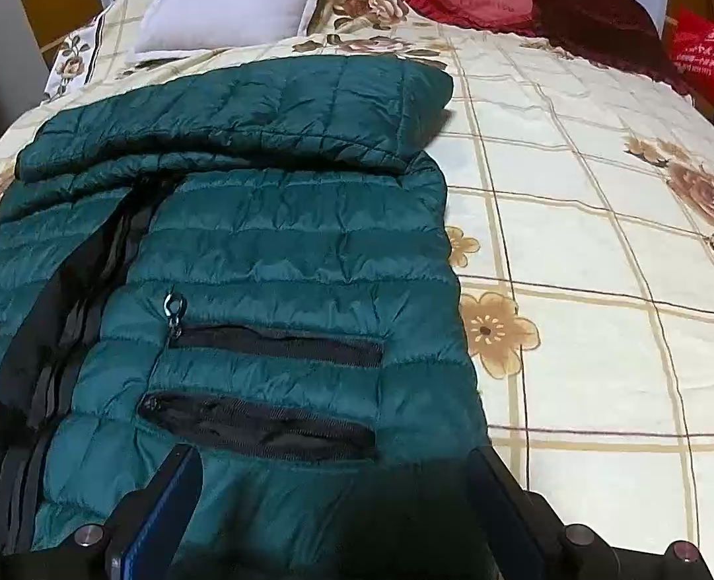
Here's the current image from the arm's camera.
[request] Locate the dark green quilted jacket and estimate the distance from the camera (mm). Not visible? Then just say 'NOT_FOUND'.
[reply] (257, 247), 239 mm
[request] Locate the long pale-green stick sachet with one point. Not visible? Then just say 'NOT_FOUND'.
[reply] NOT_FOUND
